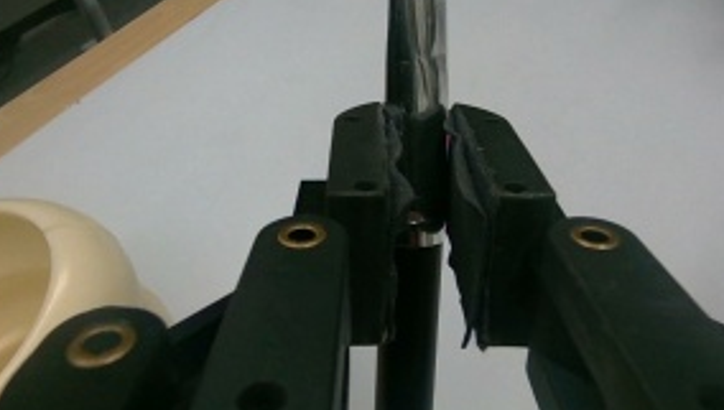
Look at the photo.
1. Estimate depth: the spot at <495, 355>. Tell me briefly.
The estimated depth of the spot at <495, 355> from the camera is 209 millimeters.
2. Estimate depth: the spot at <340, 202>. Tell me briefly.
The estimated depth of the spot at <340, 202> from the camera is 83 millimeters.
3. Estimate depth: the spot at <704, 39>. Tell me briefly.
The estimated depth of the spot at <704, 39> from the camera is 325 millimeters.
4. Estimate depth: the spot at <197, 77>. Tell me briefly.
The estimated depth of the spot at <197, 77> from the camera is 387 millimeters.
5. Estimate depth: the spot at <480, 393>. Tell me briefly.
The estimated depth of the spot at <480, 393> from the camera is 200 millimeters.
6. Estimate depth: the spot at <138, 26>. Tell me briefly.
The estimated depth of the spot at <138, 26> from the camera is 501 millimeters.
